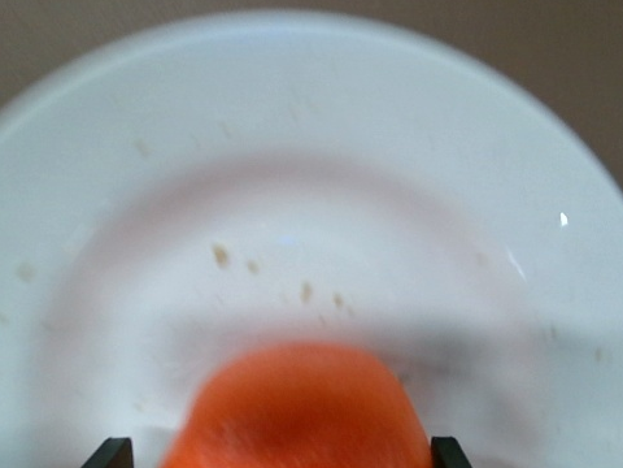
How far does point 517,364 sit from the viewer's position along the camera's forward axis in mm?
163

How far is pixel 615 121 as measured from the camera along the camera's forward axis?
0.166 metres

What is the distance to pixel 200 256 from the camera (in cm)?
16.4

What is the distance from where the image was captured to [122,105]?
0.481 ft

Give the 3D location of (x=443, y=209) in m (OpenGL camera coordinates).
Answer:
(0.042, 0.007, -0.159)

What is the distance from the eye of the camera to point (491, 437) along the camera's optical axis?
0.166 m

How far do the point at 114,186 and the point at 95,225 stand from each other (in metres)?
0.014

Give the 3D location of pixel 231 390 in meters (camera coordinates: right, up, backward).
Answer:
(-0.021, -0.041, -0.129)

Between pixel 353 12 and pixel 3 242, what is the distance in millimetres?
127

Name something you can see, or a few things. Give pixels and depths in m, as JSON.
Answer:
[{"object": "orange", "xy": [291, 441], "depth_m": 0.118}]

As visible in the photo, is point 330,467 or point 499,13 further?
point 499,13

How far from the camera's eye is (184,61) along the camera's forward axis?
0.478 feet

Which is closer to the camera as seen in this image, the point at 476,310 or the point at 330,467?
the point at 330,467

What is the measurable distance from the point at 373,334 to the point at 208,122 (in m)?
0.085

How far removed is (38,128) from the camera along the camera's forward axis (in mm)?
144

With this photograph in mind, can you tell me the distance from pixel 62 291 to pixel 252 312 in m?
0.060

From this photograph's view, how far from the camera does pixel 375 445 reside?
0.395 ft
